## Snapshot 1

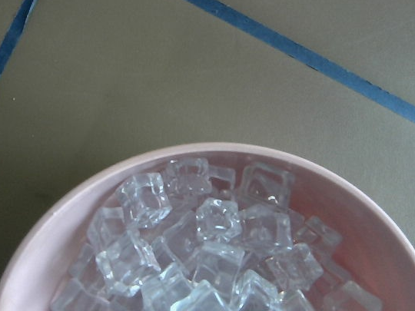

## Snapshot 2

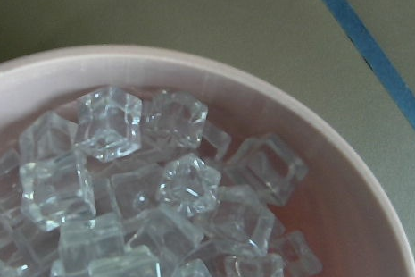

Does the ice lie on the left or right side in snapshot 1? left
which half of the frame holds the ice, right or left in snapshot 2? left
